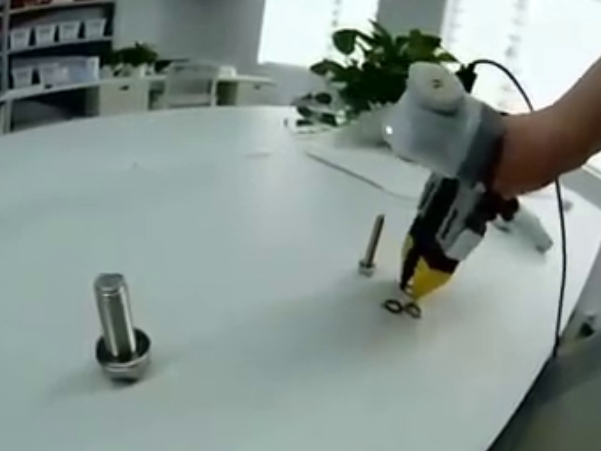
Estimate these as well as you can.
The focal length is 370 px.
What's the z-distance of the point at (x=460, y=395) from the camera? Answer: 23.8 cm
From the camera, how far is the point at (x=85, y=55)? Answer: 417.2 cm
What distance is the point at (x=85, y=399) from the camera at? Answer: 18.0 cm
